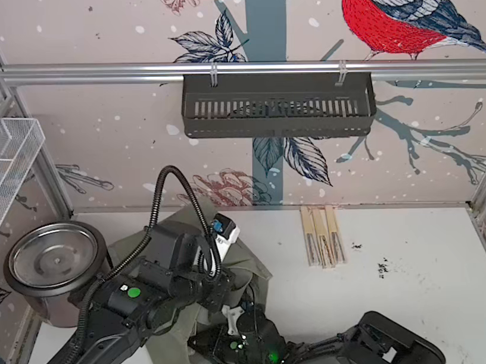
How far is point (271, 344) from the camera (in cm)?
77.9
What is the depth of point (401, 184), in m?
1.235
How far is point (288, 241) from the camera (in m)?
1.154
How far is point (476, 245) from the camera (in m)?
1.156
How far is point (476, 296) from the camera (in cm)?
104.0
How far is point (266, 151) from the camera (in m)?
1.148
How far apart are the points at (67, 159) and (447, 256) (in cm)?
103.0
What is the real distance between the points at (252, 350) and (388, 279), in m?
0.458
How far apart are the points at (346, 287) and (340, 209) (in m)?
0.269
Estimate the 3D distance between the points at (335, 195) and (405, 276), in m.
0.314
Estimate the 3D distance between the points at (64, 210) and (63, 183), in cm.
8.3
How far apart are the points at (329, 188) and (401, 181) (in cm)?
20.0
